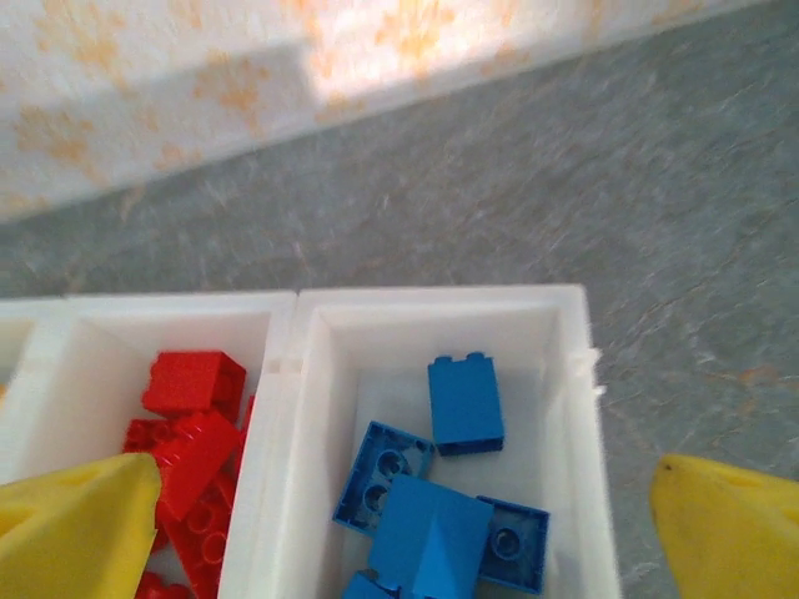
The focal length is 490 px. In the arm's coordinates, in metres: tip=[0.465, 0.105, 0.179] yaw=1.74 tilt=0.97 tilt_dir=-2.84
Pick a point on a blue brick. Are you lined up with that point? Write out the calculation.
Blue brick: at (514, 554)
Where the gripper would land if lowered vertically: (462, 522)
Error right in the image ≈ 0.019 m
Error up in the image ≈ -0.012 m
Image right, in the arm's axes = (cos(yaw), sin(yaw)) = (cos(1.74), sin(1.74)) = (-0.168, 0.986)
Image up, in the arm's axes = (-sin(yaw), cos(yaw)) = (-0.986, -0.168)
Move = error right × image right + error up × image up = 0.019 × (-0.168, 0.986) + (-0.012) × (-0.986, -0.168) = (0.009, 0.021) m
Goal = tip + move = (0.465, 0.105) + (0.009, 0.021) = (0.474, 0.126) m
Length of the move = √(0.009² + 0.021²) = 0.023 m
Lined up (within 0.02 m)? 0.023 ≥ 0.02, so no
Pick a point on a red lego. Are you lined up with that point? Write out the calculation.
Red lego: at (190, 381)
Where the gripper would land if lowered vertically: (462, 522)
Error right in the image ≈ -0.137 m
Error up in the image ≈ 0.069 m
Image right, in the arm's axes = (cos(yaw), sin(yaw)) = (cos(1.74), sin(1.74)) = (-0.168, 0.986)
Image up, in the arm's axes = (-sin(yaw), cos(yaw)) = (-0.986, -0.168)
Move = error right × image right + error up × image up = -0.137 × (-0.168, 0.986) + 0.069 × (-0.986, -0.168) = (-0.045, -0.147) m
Goal = tip + move = (0.465, 0.105) + (-0.045, -0.147) = (0.420, -0.042) m
Length of the move = √((-0.045)² + (-0.147)²) = 0.154 m
Lined up (within 0.02 m)? 0.154 ≥ 0.02, so no
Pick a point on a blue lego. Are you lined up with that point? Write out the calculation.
Blue lego: at (390, 452)
Where the gripper would land if lowered vertically: (462, 522)
Error right in the image ≈ -0.033 m
Error up in the image ≈ 0.031 m
Image right, in the arm's axes = (cos(yaw), sin(yaw)) = (cos(1.74), sin(1.74)) = (-0.168, 0.986)
Image up, in the arm's axes = (-sin(yaw), cos(yaw)) = (-0.986, -0.168)
Move = error right × image right + error up × image up = -0.033 × (-0.168, 0.986) + 0.031 × (-0.986, -0.168) = (-0.025, -0.038) m
Goal = tip + move = (0.465, 0.105) + (-0.025, -0.038) = (0.440, 0.067) m
Length of the move = √((-0.025)² + (-0.038)²) = 0.045 m
Lined up (within 0.02 m)? 0.045 ≥ 0.02, so no
